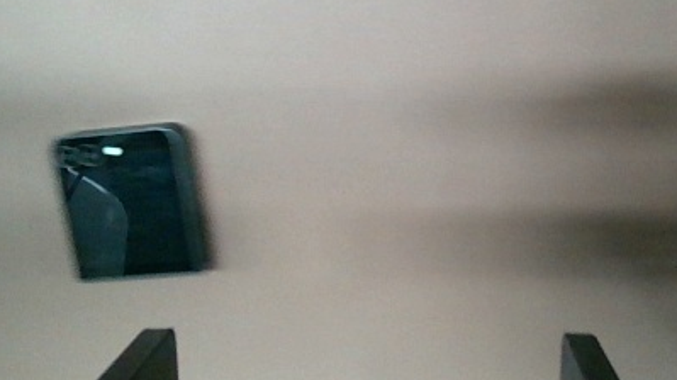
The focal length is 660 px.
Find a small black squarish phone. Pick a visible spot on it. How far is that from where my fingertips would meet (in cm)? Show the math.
Where the fingertips would meet: pixel (374, 350), depth ≈ 16.4 cm
Small black squarish phone: pixel (131, 204), depth ≈ 35.5 cm
Forward = object depth - fingertip depth = 35.5 - 16.4 = 19.1 cm
Right of the fingertips ≈ -14.5 cm
Down from the fingertips ≈ -0.9 cm
Straight-line distance = sqrt(forward^2 + right^2 + down^2) = sqrt(19.1^2 + (-14.5)^2 + (-0.9)^2) = 24.0 cm
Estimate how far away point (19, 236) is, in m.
0.378
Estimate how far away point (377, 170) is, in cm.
35.2
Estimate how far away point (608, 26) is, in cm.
32.7
